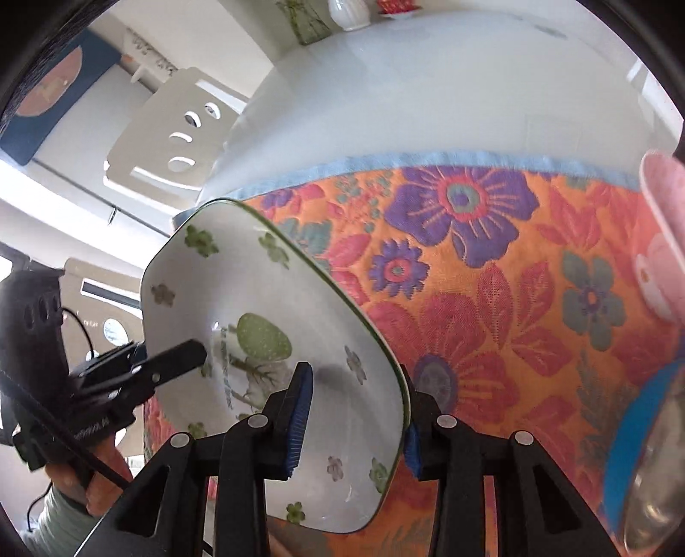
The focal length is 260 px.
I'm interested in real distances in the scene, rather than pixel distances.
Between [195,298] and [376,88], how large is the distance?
1.072 ft

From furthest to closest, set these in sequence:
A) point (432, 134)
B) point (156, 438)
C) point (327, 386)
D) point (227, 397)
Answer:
1. point (156, 438)
2. point (432, 134)
3. point (227, 397)
4. point (327, 386)

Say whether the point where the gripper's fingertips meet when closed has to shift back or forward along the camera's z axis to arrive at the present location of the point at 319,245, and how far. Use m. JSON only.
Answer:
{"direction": "forward", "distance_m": 0.074}

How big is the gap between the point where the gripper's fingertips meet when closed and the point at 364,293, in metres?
0.067

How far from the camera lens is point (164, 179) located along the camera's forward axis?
35.0 centimetres

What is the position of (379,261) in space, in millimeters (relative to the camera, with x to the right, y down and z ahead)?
(24, -30, 180)

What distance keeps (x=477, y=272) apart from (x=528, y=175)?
101mm

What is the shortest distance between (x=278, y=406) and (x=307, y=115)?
359mm

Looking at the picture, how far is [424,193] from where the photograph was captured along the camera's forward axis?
182mm

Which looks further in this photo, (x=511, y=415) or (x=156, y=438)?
(x=156, y=438)

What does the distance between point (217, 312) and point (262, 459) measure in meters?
0.101

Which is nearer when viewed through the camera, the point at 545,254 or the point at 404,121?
the point at 545,254

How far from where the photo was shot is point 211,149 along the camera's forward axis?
0.422 metres

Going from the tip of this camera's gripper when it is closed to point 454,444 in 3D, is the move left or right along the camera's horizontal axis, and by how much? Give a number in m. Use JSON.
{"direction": "right", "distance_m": 0.031}

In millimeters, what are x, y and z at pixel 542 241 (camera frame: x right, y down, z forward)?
(133, -43, 138)

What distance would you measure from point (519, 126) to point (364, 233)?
0.642 ft

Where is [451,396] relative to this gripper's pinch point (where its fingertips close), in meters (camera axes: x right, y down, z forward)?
(0.061, 0.017, 0.010)

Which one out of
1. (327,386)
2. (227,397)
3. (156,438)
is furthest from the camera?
(156,438)

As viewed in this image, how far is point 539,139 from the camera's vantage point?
0.516ft

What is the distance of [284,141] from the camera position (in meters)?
0.287

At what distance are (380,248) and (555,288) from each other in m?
0.124

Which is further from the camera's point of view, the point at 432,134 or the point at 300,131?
the point at 300,131

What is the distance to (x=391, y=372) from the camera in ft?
0.294

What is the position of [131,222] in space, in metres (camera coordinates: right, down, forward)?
(-0.732, -0.282, 0.653)

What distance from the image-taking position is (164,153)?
34.5cm

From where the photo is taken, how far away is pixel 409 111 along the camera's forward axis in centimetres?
22.2

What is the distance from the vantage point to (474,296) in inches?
5.88
